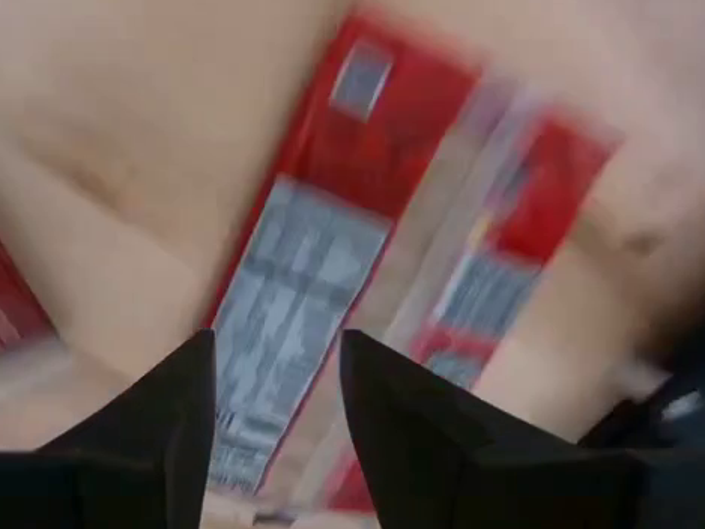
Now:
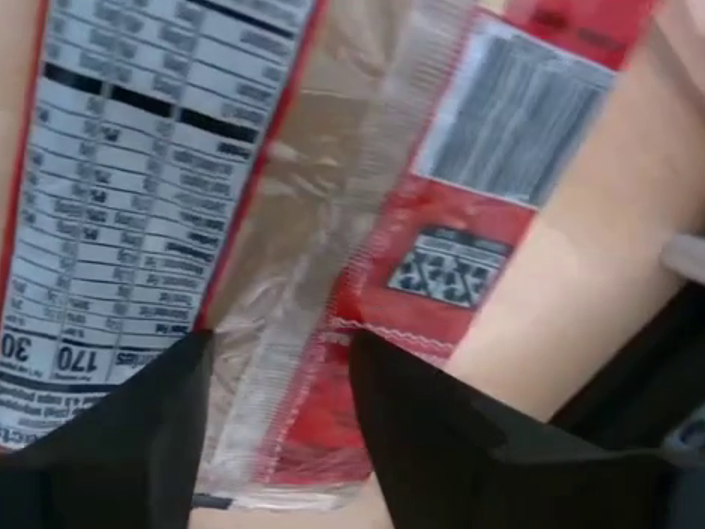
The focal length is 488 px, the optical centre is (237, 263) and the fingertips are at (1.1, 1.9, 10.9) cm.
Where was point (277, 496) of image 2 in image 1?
[328, 518]
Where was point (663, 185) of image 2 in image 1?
[603, 328]
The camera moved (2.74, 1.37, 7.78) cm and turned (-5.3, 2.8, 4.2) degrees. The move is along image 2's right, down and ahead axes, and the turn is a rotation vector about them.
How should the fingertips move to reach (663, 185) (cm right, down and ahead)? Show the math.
Match in image 1: (603, 328)
Lens distortion: small
Without the rotation = (603, 328) rotated by (5.3, -2.8, -4.2) degrees = (567, 256)
Disparity in x = 567 - 663 = -96 px
Pixels from centre = 567 - 237 = 330 px
Depth = (focal length · move right - pixels from centre · move ahead) / disparity = (488 · 2.74 - 330 · 7.78) / (-96) = (1337.12 - 2567.4) / (-96) = -1230.28 / (-96) = 12.8 cm
Right of the camera ≈ 11.4 cm
Down from the camera ≈ -2.1 cm
From the fingertips = (right, down, depth) - fingertips = (11.4, -2.1, 12.8) - (1.1, 1.9, 10.9) = (10.3, -4.0, 1.9) cm
Would closing now pinch that exact spot? no
